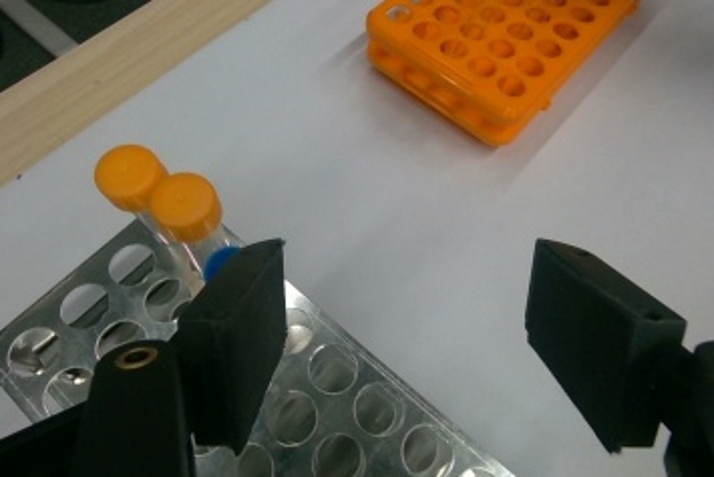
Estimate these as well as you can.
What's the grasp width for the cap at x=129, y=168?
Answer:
19 millimeters
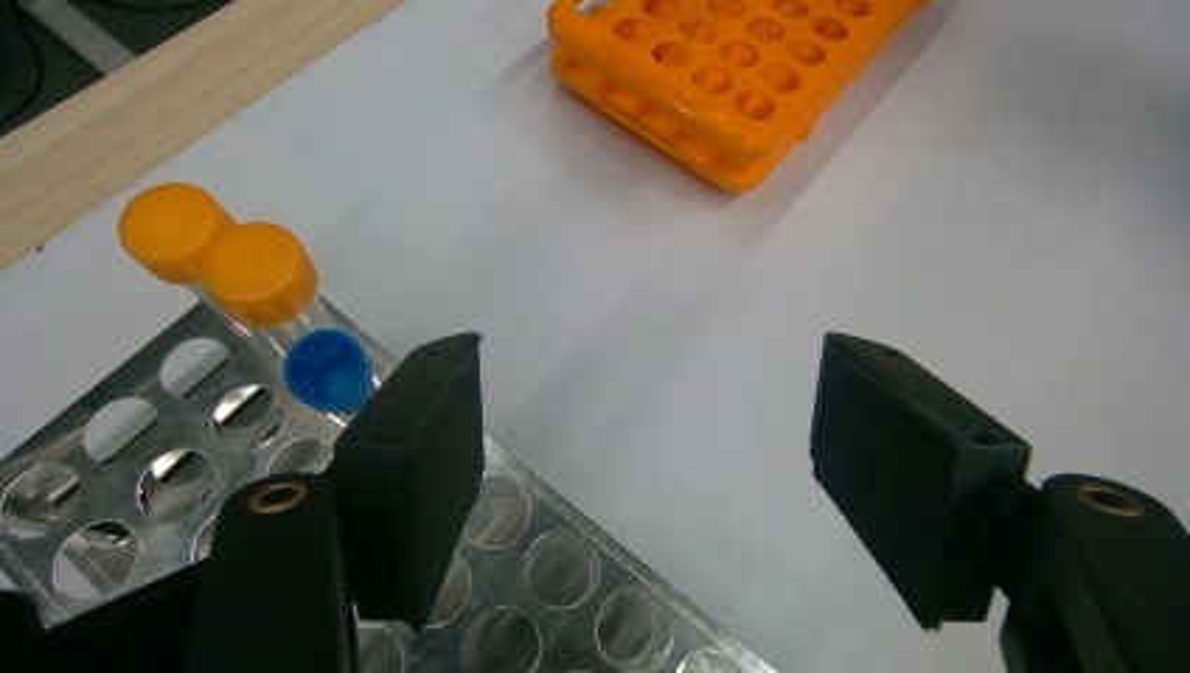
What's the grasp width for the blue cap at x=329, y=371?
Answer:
17 millimeters
